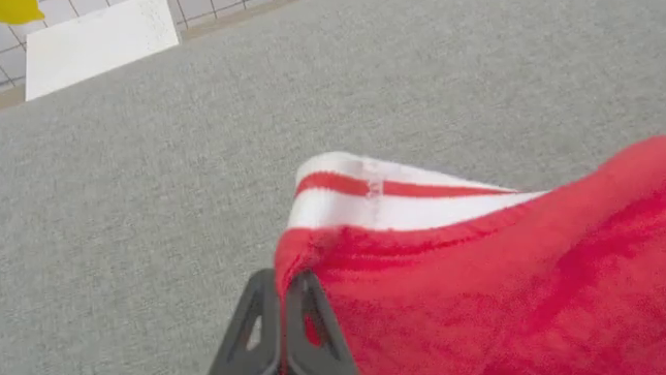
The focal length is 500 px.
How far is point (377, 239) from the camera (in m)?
0.164
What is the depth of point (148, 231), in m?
0.227
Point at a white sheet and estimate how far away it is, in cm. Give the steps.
Position in the image: (101, 42)
Opposite edges: (26, 68), (171, 14)
Apparent size = √((171 - 26)² + (68 - 14)²) = 155 px
Real size ≈ 21.9 cm
Distance from the camera = focal length · real size / apparent size = 500 · 21.9 / 155 = 70.6 cm
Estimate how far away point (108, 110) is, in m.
0.288
